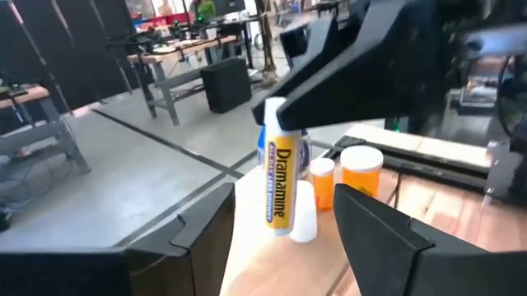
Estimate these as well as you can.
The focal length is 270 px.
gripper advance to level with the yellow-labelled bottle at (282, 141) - 0.041 m
